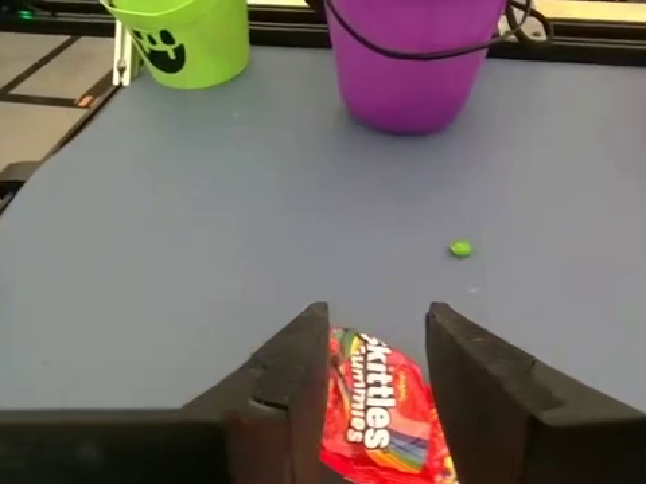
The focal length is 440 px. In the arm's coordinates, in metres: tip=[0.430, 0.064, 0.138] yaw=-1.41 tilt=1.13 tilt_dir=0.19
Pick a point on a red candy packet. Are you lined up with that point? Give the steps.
Red candy packet: at (384, 448)
Where the gripper would land if it went straight down: (380, 467)
Gap right in the picture ≈ 0.002 m
Gap up in the picture ≈ 0.008 m
Picture right, in the arm's axes = (cos(yaw), sin(yaw)) = (cos(-1.41), sin(-1.41)) = (0.160, -0.987)
Picture up, in the arm's axes = (-sin(yaw), cos(yaw)) = (0.987, 0.160)
Move = gap right × picture right + gap up × picture up = 0.002 × (0.160, -0.987) + 0.008 × (0.987, 0.160) = (0.008, -0.001) m
Target = tip + move = (0.430, 0.064) + (0.008, -0.001) = (0.438, 0.063) m
Length of the move = √(0.008² + (-0.001)²) = 0.008 m
Lined up (within 0.02 m)? 0.008 < 0.02, so yes
